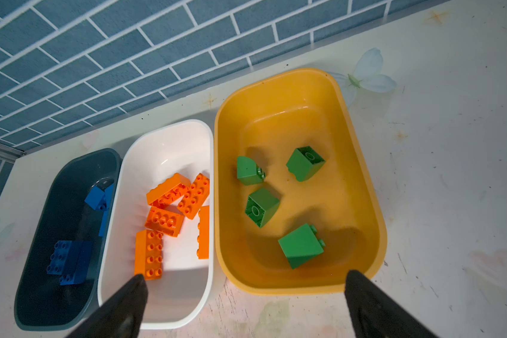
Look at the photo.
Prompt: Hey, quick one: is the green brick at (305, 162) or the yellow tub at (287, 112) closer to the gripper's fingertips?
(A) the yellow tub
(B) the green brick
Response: (B)

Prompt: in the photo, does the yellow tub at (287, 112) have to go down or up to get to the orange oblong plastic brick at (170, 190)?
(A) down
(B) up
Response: (A)

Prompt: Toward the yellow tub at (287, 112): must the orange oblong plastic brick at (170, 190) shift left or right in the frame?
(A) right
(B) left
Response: (A)

